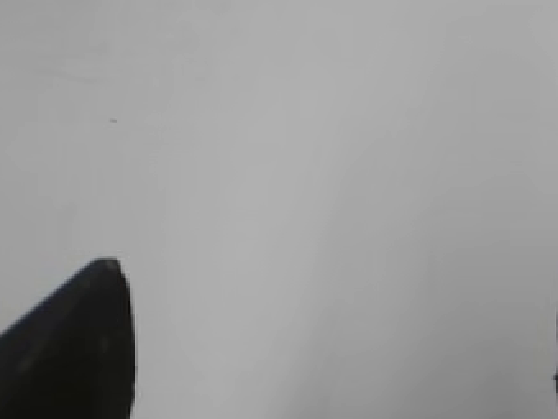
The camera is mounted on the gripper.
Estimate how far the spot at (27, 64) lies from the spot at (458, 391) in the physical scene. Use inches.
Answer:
10.7 in
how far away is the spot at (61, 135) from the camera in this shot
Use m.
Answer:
0.405 m
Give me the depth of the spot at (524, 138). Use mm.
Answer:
389 mm
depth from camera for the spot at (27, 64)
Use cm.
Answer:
42.9 cm
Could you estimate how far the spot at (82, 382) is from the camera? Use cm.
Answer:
10.3 cm
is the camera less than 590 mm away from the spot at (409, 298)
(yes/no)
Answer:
Yes
